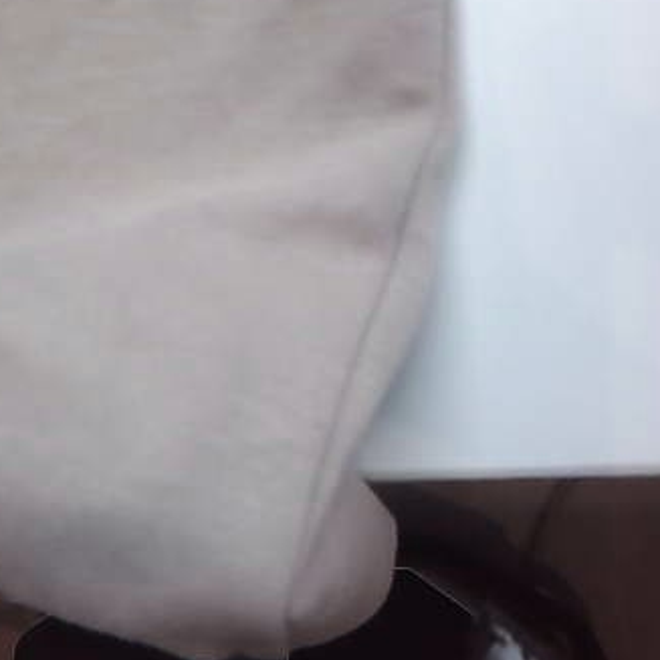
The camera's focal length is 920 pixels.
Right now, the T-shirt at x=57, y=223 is 79 millimeters from the gripper tips.
